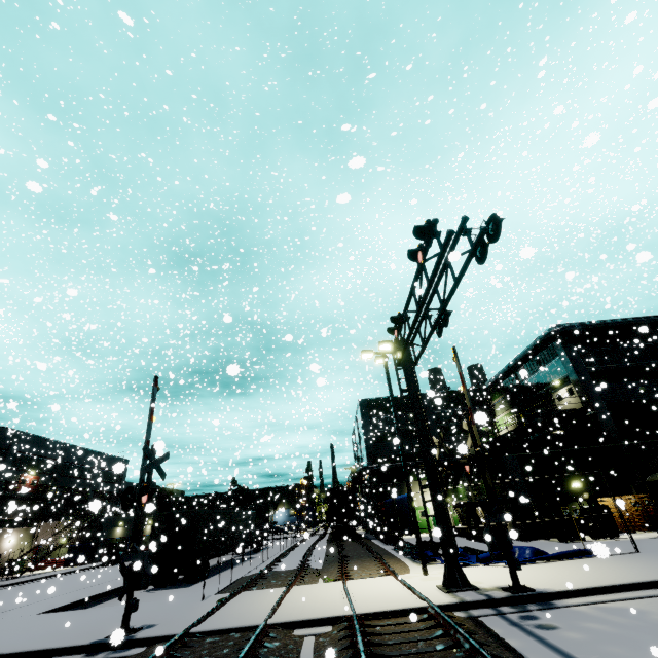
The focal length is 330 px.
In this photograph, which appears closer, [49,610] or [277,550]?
[49,610]

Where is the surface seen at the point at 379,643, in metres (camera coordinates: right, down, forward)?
(1.11, 6.82, 7.14)

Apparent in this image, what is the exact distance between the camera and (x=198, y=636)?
8.73 m

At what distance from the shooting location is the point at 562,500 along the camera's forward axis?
767 inches

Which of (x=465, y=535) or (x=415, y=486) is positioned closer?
(x=465, y=535)

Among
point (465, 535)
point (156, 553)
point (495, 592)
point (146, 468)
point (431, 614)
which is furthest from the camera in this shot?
point (465, 535)

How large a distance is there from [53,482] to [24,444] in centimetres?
743

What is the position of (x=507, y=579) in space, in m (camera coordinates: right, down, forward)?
(5.96, 8.36, 10.99)

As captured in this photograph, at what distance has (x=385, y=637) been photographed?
7.57 metres

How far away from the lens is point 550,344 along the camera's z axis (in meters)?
28.1

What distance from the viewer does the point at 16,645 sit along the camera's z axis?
9359 millimetres

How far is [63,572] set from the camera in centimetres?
3166

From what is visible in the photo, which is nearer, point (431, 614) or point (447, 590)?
point (431, 614)

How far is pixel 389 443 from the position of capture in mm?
39469

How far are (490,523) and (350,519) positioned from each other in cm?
2908

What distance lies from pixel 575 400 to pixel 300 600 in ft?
87.0

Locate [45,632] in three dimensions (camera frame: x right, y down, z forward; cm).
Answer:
(-893, 958, 1038)

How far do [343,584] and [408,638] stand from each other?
6.34m

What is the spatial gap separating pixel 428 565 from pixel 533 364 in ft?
76.6

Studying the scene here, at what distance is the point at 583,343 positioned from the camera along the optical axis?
27750 mm

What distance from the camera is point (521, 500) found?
9914 millimetres

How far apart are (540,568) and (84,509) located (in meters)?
61.4

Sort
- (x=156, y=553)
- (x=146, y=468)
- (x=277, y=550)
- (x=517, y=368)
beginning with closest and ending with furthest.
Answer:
(x=146, y=468)
(x=156, y=553)
(x=517, y=368)
(x=277, y=550)
